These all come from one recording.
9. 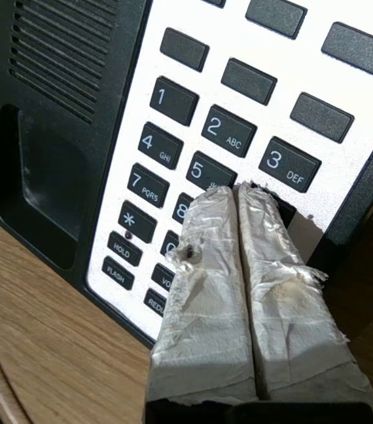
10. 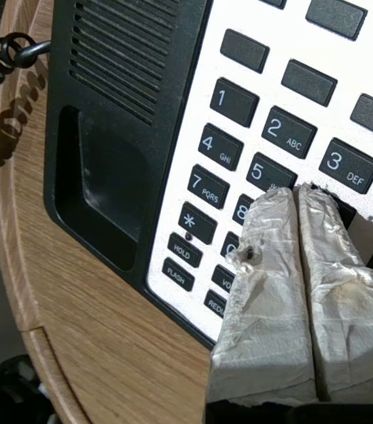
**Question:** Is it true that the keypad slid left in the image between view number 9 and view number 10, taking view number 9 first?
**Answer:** No.

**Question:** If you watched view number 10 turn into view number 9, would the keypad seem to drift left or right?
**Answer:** Left.

